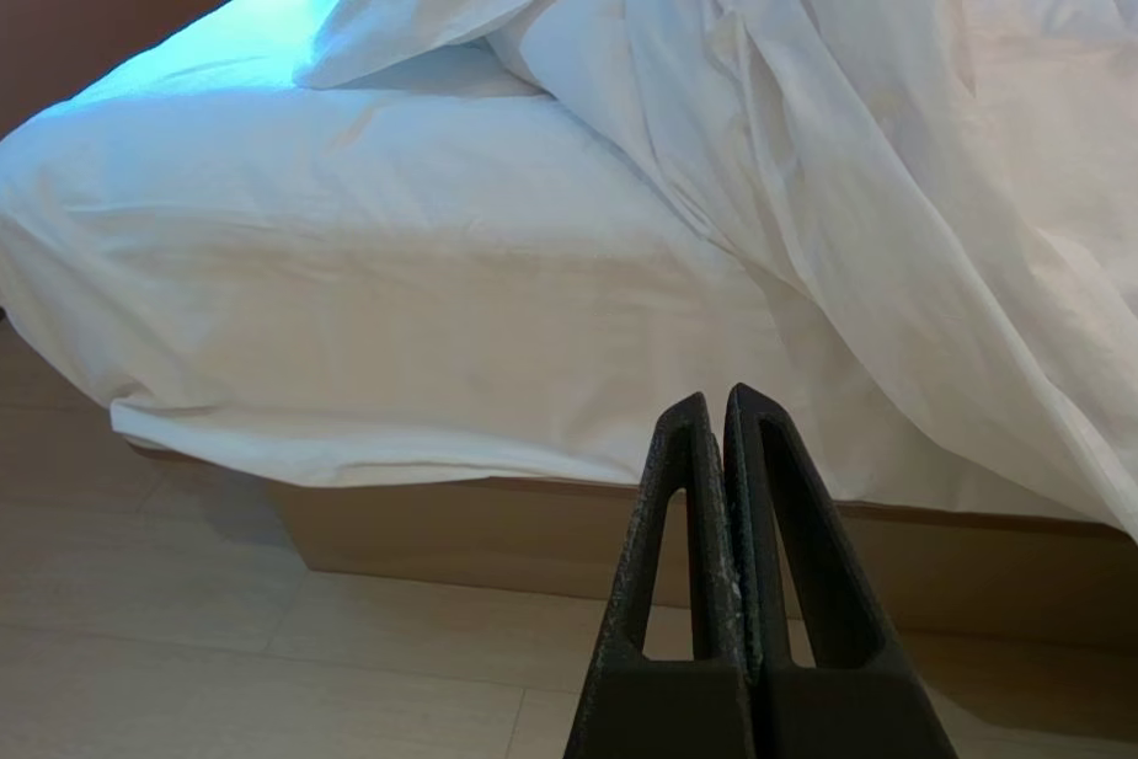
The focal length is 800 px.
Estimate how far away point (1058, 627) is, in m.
0.912
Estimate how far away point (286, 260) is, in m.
0.667
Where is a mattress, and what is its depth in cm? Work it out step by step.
Position in the image: (366, 281)
Opposite edges: (512, 475), (528, 85)
Size in the image = sqrt((528 - 512)^2 + (475 - 85)^2) = 390 px
Real size ≈ 35.5 cm
Distance from the camera = focal length * real size / size in the image = 800 * 35.5 / 390 = 72.8 cm
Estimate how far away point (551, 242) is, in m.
0.621
